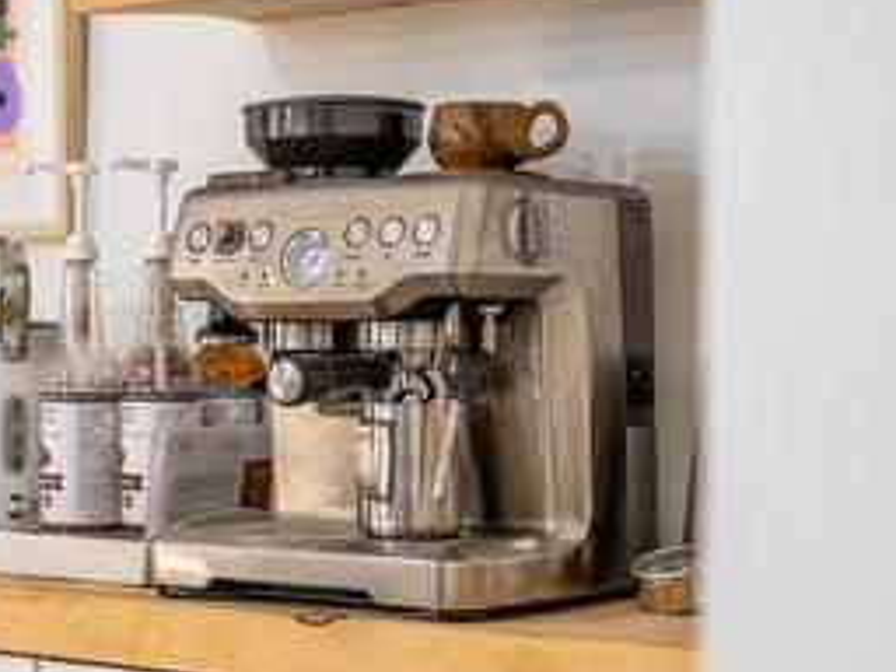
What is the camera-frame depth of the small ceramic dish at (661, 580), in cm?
204.5
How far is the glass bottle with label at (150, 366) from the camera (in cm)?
241.7
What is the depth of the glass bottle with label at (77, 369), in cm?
240.4
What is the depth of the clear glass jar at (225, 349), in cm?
252.3
